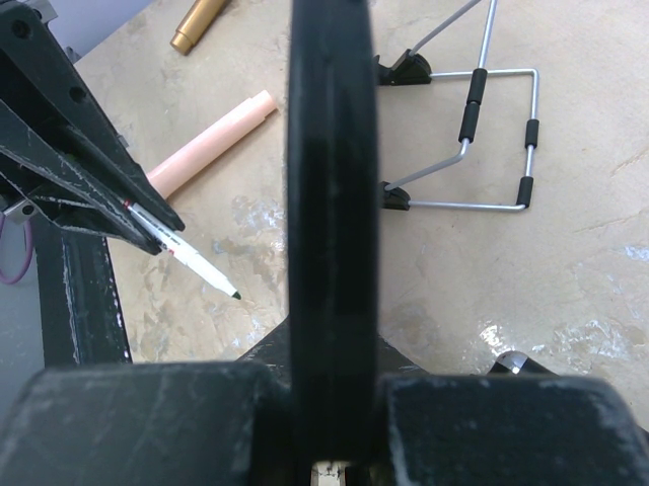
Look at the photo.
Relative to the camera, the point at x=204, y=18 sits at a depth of 591 mm.
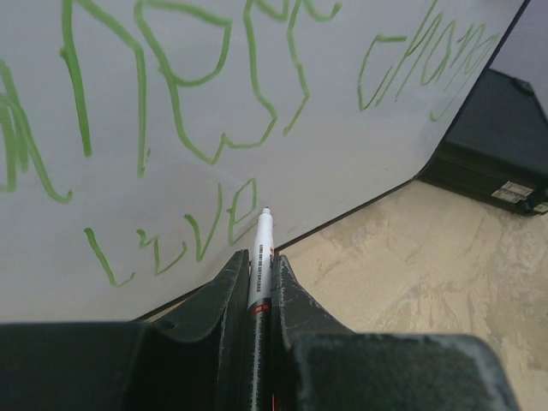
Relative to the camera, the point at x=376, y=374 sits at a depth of 33 mm.
